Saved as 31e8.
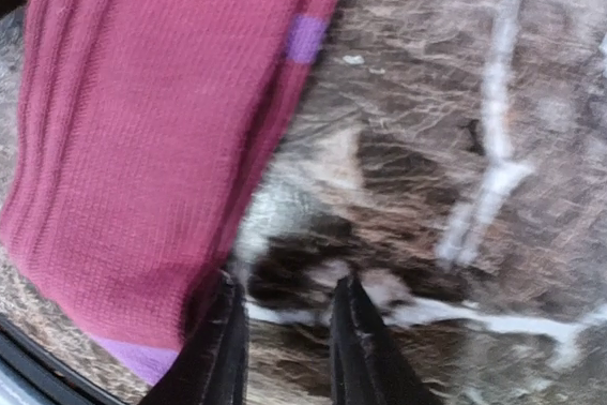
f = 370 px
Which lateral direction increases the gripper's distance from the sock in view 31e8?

right

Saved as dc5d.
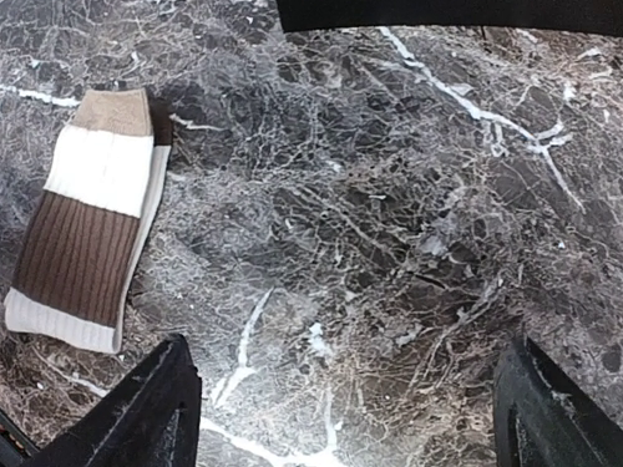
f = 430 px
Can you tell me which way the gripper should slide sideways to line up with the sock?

left

